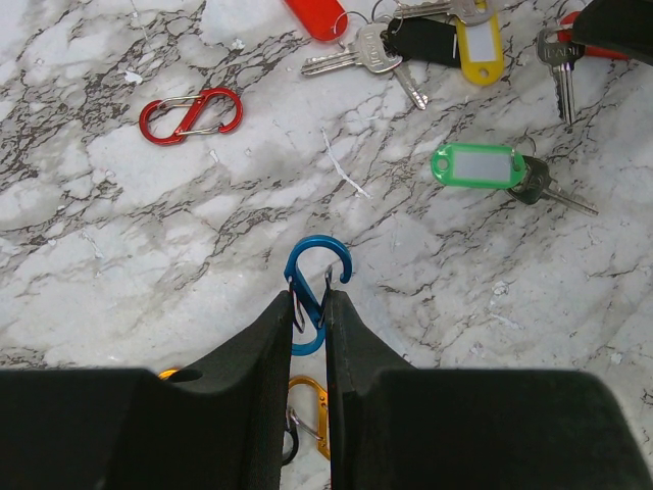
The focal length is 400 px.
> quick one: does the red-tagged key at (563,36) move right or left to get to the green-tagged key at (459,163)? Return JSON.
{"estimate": "left"}
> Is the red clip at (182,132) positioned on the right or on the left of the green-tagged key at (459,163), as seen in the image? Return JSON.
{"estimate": "left"}
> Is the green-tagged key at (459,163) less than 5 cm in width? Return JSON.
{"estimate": true}
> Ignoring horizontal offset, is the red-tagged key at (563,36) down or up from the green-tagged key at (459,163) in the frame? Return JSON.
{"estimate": "up"}
